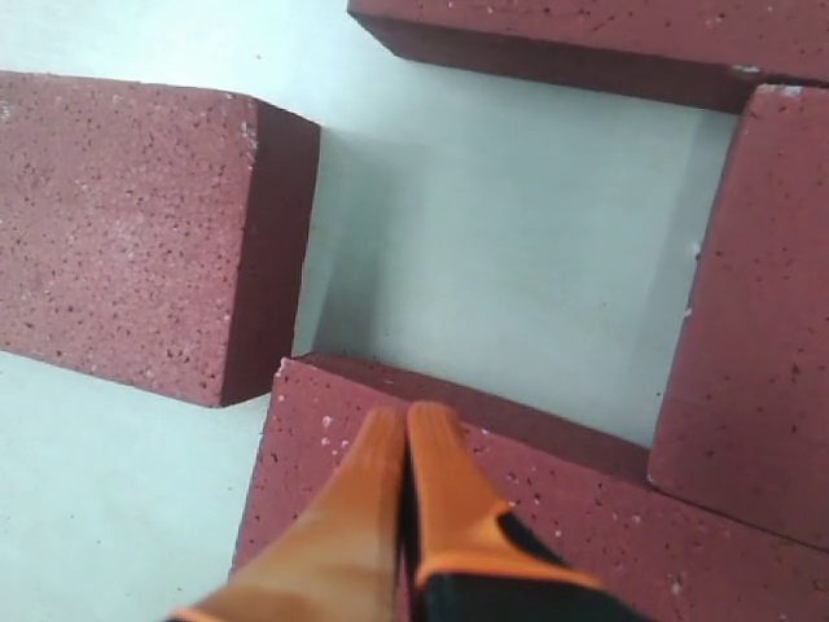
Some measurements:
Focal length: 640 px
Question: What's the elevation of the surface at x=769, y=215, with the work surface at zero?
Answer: roughly 4.9 centimetres

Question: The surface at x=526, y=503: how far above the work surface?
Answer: roughly 5.2 centimetres

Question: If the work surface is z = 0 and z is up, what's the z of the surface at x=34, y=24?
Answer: roughly 0.0 centimetres

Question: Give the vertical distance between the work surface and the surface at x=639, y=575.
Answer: roughly 5.2 centimetres

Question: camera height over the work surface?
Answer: roughly 24.7 centimetres

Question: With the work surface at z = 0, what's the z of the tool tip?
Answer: roughly 13.5 centimetres

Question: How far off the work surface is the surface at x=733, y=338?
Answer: roughly 4.9 centimetres

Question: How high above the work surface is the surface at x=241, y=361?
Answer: roughly 3.9 centimetres

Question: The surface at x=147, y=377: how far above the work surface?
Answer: roughly 4.9 centimetres

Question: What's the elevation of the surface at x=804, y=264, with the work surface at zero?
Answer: roughly 5.0 centimetres

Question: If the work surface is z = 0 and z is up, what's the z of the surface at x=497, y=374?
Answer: roughly 0.0 centimetres

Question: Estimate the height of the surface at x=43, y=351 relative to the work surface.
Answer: roughly 4.9 centimetres

